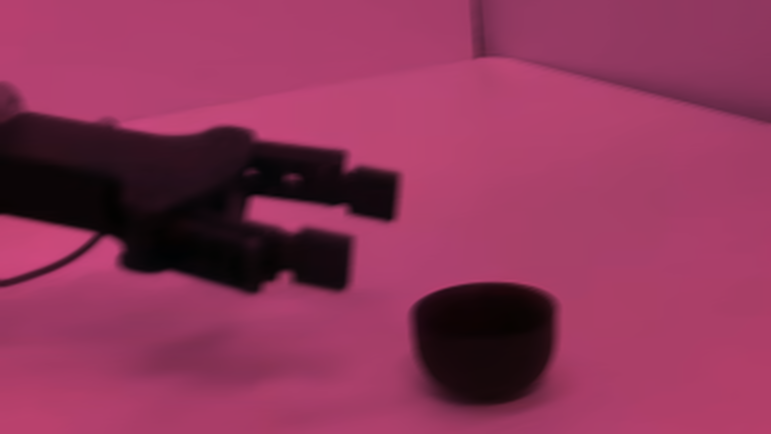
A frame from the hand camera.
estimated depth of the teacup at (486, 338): 0.42 metres
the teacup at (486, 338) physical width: 0.05 metres
